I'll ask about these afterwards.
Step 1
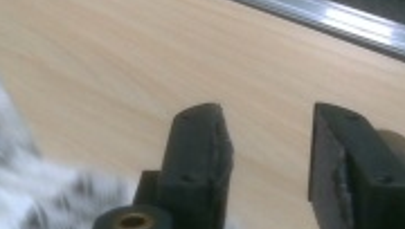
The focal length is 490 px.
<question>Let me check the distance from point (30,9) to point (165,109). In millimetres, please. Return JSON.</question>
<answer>{"result_mm": 147}</answer>
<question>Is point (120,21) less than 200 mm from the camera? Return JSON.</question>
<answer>{"result": false}</answer>
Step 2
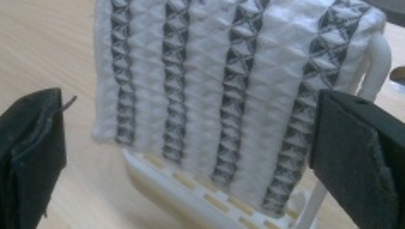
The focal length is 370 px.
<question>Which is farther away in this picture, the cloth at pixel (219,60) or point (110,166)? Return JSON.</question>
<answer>{"result": "point (110,166)"}</answer>
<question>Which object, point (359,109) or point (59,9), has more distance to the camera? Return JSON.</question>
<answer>{"result": "point (59,9)"}</answer>
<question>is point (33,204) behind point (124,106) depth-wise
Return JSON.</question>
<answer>{"result": false}</answer>
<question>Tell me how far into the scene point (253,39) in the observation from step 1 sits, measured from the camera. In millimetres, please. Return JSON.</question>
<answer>{"result_mm": 363}</answer>
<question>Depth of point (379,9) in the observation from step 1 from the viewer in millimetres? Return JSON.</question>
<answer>{"result_mm": 1197}</answer>
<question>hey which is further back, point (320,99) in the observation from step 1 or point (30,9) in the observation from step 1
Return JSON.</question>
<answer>{"result": "point (30,9) in the observation from step 1"}</answer>
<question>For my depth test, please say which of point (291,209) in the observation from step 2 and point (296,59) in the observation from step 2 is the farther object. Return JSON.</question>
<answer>{"result": "point (291,209) in the observation from step 2"}</answer>
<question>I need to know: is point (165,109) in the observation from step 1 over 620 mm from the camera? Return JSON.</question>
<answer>{"result": false}</answer>
